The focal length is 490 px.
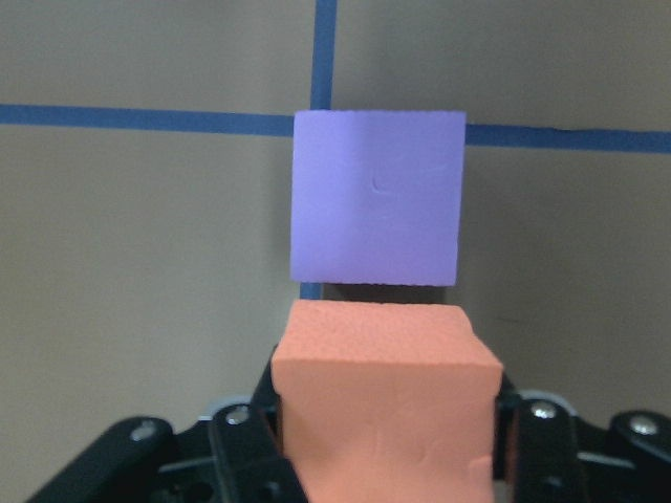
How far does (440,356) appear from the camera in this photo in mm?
125

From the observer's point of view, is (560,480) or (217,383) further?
(217,383)

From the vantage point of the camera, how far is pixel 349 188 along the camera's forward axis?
169mm

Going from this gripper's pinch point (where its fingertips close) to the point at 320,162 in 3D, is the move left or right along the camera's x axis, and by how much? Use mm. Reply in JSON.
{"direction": "left", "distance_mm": 20}

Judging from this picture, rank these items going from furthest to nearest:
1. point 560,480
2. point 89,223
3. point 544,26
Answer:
point 89,223
point 544,26
point 560,480

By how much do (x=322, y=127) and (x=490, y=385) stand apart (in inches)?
3.89

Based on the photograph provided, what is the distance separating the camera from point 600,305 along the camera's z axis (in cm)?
22.7

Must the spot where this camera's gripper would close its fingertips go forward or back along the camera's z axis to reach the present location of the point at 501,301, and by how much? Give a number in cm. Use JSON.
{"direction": "forward", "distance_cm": 7.1}

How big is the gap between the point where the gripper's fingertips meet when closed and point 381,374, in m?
0.04

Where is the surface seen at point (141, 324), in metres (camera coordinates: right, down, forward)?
(-0.101, 0.037, 0.244)

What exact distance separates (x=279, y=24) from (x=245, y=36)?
17mm

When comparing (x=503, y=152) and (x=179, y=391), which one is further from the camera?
(x=179, y=391)

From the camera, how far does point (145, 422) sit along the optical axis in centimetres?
10.6

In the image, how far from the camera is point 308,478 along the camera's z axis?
125mm

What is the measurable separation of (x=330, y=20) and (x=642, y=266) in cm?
18.2

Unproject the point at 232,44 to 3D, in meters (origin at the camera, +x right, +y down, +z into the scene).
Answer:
(-0.052, -0.096, 0.229)

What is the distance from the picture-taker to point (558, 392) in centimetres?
23.2

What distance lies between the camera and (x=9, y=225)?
9.63 inches

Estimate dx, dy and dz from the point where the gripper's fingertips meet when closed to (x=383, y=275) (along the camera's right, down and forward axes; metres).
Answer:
(0.002, -0.030, 0.011)

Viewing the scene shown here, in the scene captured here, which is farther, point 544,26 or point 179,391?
point 179,391

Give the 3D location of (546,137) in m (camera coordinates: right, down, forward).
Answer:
(0.092, -0.051, 0.222)

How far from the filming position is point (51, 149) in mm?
240

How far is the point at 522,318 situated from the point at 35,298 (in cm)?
24.1

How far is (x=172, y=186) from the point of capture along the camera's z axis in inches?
9.32

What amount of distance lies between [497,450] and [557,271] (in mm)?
130

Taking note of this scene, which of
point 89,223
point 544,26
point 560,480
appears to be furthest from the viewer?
point 89,223

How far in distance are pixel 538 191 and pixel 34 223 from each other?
24.5cm
